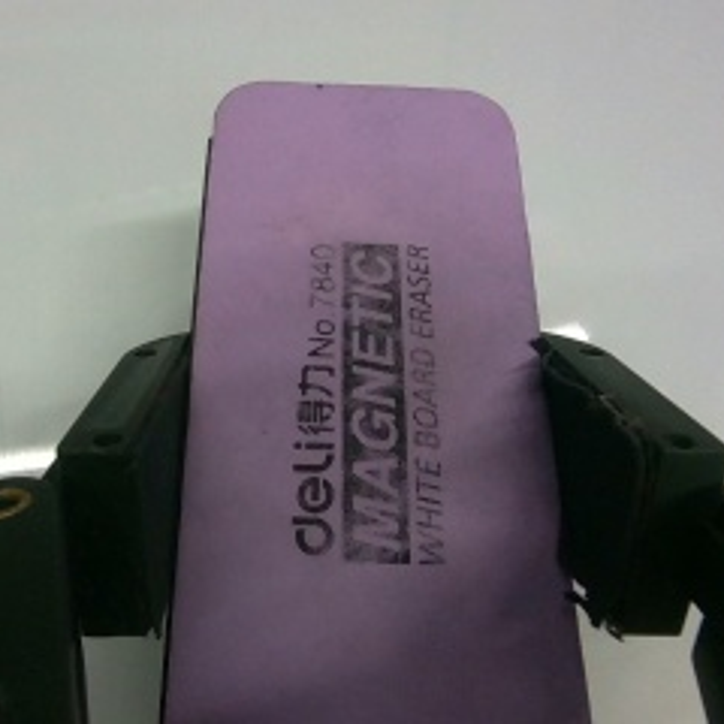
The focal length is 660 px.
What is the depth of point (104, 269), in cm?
15.4
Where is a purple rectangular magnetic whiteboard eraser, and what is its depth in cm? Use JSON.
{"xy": [372, 610], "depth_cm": 7.3}
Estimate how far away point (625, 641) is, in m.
0.117
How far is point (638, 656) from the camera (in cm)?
11.7
